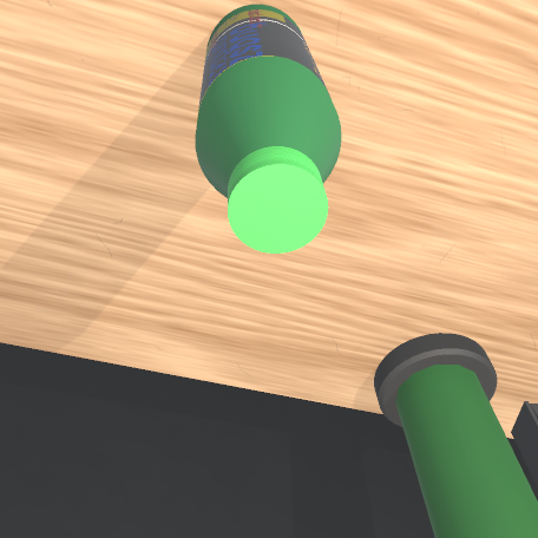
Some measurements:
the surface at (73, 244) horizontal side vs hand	left
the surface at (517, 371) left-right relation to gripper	right
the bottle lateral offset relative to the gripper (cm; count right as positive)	1
